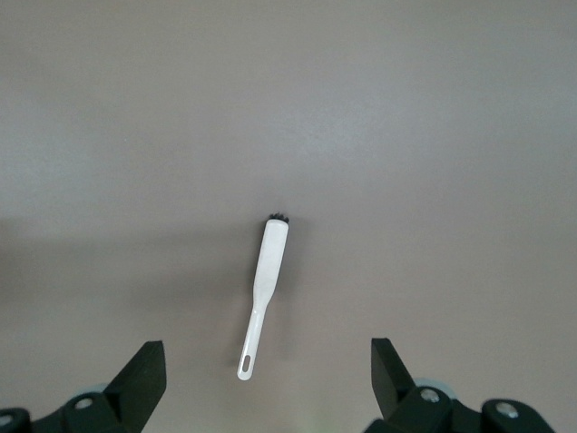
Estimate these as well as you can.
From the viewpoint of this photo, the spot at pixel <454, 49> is 60 cm away.
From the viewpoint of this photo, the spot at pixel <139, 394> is 12 cm away.
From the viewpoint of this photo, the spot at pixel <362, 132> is 62 cm away.
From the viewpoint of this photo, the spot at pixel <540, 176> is 63 cm away.
